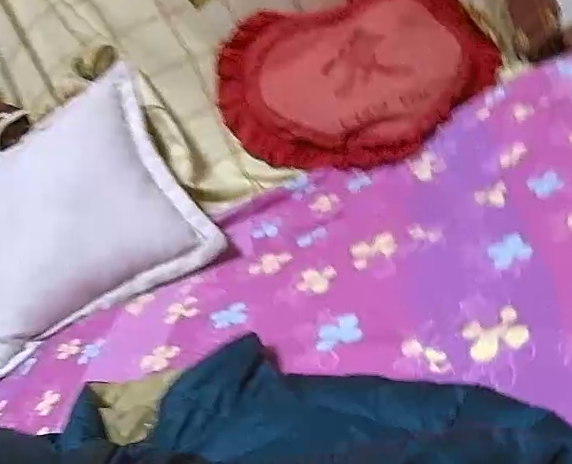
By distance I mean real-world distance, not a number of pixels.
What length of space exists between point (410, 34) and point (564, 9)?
0.29m

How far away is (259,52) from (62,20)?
349 mm

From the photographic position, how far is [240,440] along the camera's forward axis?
268mm

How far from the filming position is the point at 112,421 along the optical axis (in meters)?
0.36

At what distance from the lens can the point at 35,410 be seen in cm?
47.7

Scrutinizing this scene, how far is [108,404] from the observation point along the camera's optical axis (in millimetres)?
384

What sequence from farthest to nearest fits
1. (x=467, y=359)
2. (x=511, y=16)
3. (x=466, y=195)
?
(x=511, y=16), (x=466, y=195), (x=467, y=359)

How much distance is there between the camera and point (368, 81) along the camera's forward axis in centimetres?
70.3

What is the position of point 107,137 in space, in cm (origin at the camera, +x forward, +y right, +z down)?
(70.1, -27.0, -15.4)

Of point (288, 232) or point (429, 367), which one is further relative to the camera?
point (288, 232)

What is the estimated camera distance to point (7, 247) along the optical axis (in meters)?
0.65

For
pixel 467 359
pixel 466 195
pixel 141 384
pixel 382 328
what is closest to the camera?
pixel 467 359

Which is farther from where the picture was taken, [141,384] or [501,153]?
[501,153]

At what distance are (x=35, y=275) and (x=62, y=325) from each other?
0.08m

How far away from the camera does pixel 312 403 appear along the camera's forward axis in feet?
0.90

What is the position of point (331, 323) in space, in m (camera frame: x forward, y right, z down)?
(0.385, 0.037, 0.074)

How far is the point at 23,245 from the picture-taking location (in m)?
0.64

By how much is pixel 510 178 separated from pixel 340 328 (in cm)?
24.5

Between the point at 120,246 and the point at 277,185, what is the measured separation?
9.97 inches

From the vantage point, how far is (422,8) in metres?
0.73

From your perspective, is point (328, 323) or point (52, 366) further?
point (52, 366)

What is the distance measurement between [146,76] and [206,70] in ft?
0.34

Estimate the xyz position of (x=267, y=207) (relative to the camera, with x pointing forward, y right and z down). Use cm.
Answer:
(71.3, -2.7, -3.7)
